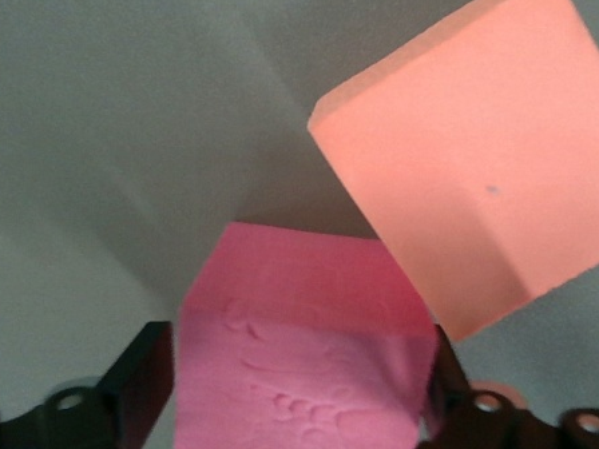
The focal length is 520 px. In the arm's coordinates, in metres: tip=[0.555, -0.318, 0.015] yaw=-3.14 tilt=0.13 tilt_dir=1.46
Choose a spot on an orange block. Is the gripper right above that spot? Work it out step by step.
Orange block: at (490, 147)
Going straight down, the gripper lands at: (293, 361)
Error right in the image ~ 0.046 m
Error up in the image ~ 0.076 m
Image right, in the arm's axes = (cos(yaw), sin(yaw)) = (cos(-3.14), sin(-3.14)) = (-1.000, -0.002)
Image up, in the arm's axes = (-sin(yaw), cos(yaw)) = (0.002, -1.000)
Move = error right * image right + error up * image up = 0.046 * (-1.000, -0.002) + 0.076 * (0.002, -1.000) = (-0.046, -0.076) m
Target = tip + move = (0.555, -0.318) + (-0.046, -0.076) = (0.509, -0.394) m
Length of the move = sqrt((-0.046)**2 + (-0.076)**2) = 0.089 m
Lined up (within 0.02 m)? 0.089 >= 0.02, so no
